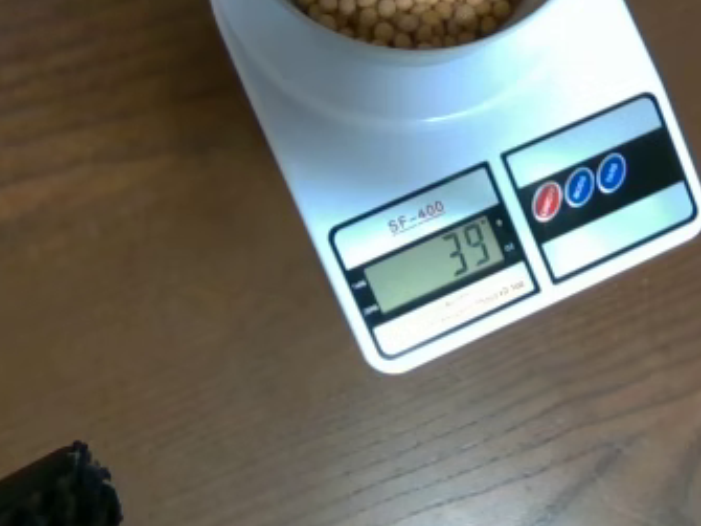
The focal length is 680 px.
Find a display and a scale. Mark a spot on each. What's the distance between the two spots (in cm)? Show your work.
Display: at (455, 254), depth ≈ 26.3 cm
Scale: at (488, 170), depth ≈ 26.3 cm
Gap in the image plane ≈ 3.5 cm
Depth gap = 26.3 − 26.3 = 0.0 cm
Distance = √(gap in the image plane² + depth gap²) = √(3.5² + 0.0²) = 3.5 cm
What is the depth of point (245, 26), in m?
0.220
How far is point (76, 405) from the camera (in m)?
0.264
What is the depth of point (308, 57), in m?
0.223
